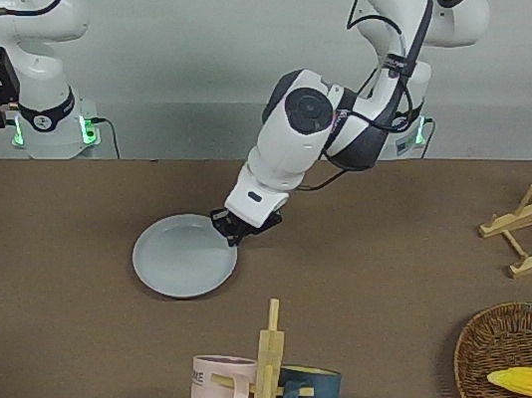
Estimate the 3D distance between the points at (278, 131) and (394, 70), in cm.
20.1
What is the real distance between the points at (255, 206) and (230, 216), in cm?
10.7
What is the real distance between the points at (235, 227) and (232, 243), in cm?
6.9
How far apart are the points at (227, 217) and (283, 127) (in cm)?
22.6
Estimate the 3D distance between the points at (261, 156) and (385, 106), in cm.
19.6
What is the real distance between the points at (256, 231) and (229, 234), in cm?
4.9
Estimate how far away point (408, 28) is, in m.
0.847
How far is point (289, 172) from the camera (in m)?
0.873
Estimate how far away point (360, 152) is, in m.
0.896
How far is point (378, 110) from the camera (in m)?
0.890
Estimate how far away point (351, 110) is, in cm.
89.1
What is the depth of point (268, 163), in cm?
87.0
